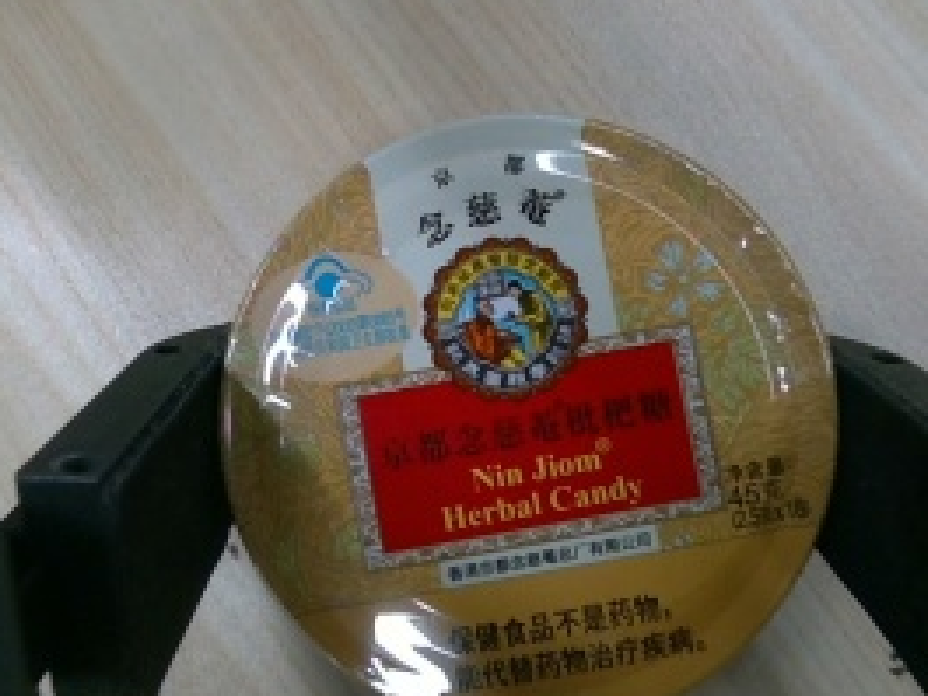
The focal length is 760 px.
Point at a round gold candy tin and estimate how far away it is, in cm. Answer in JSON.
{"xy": [527, 445], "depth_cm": 8.7}
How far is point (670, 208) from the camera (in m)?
0.088
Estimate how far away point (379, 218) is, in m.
0.088
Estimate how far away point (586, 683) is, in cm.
8.5
